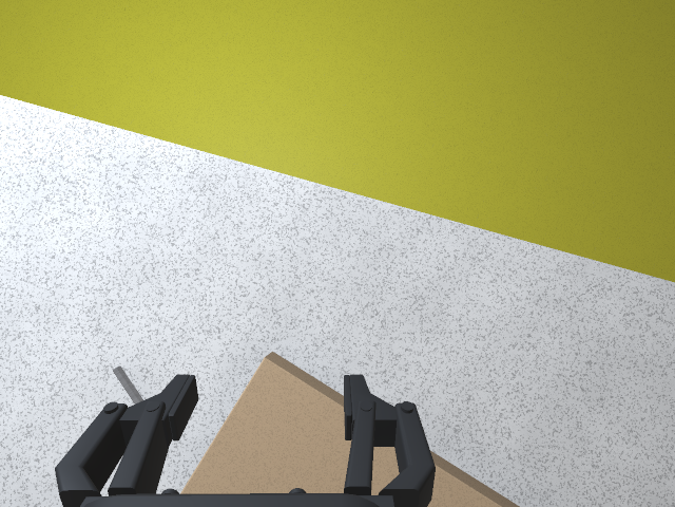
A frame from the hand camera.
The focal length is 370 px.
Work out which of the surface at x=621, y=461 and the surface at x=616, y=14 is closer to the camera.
surface at x=621, y=461
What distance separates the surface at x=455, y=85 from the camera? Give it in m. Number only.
1.32
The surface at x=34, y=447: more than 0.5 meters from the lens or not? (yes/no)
No
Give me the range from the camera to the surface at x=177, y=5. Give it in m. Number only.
1.34
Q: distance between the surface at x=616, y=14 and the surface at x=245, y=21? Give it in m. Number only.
1.37
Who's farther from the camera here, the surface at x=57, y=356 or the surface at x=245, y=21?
surface at x=245, y=21
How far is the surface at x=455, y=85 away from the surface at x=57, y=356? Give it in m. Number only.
1.39
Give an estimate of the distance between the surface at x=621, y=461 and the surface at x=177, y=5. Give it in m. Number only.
1.69
